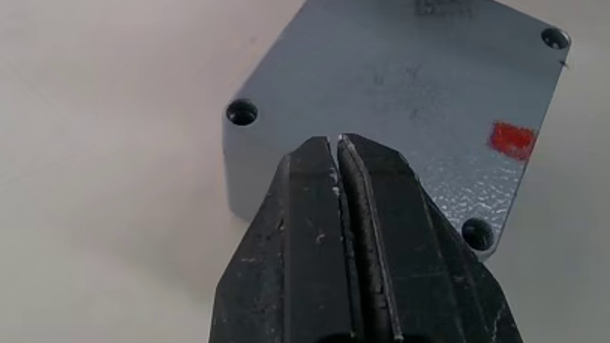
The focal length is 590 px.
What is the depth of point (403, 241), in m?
0.066
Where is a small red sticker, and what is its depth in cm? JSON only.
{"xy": [511, 140], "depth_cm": 14.7}
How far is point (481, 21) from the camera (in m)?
0.166
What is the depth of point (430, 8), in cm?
16.7
